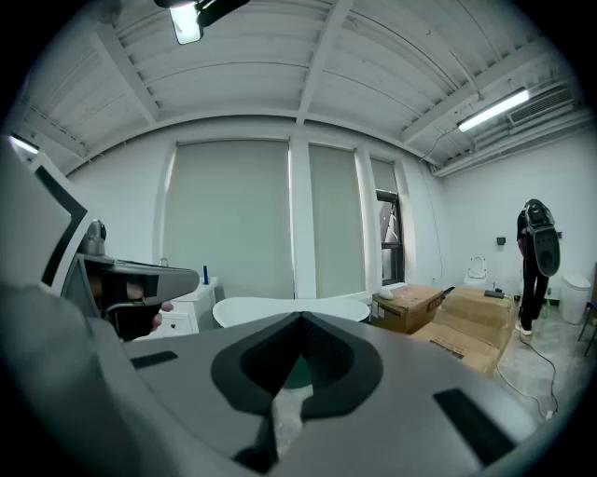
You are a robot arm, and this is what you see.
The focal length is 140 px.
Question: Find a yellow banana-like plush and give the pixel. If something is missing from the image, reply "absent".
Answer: absent

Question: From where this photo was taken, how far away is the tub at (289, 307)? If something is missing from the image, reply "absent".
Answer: 1.37 m

